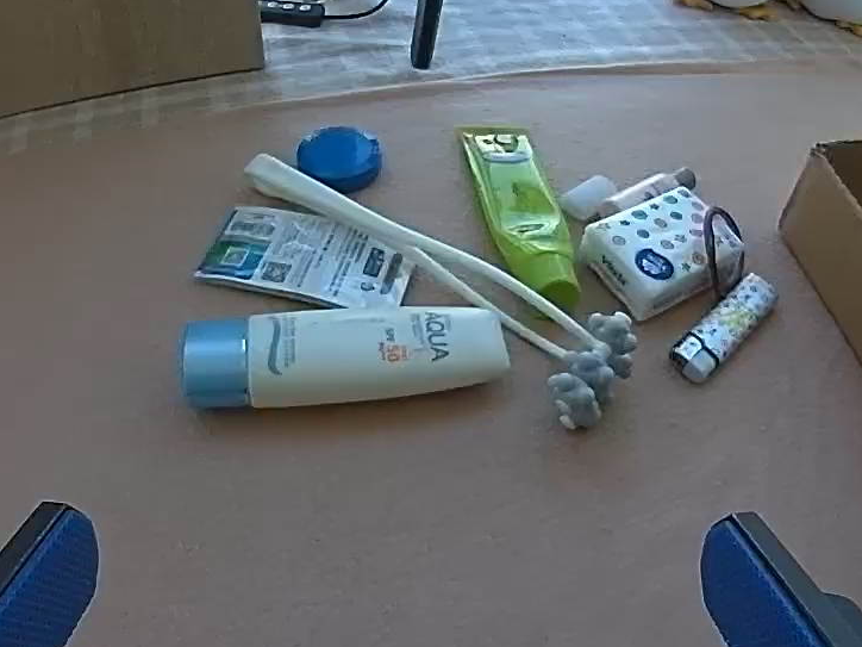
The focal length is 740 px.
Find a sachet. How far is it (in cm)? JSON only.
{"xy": [303, 257], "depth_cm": 37.3}
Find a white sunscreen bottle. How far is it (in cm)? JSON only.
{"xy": [344, 361], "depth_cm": 31.1}
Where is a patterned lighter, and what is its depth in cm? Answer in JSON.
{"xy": [725, 325], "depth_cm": 34.7}
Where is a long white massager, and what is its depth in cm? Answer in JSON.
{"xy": [457, 275], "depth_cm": 37.9}
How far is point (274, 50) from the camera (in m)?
0.523
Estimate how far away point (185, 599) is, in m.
0.264
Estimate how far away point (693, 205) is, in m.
0.379
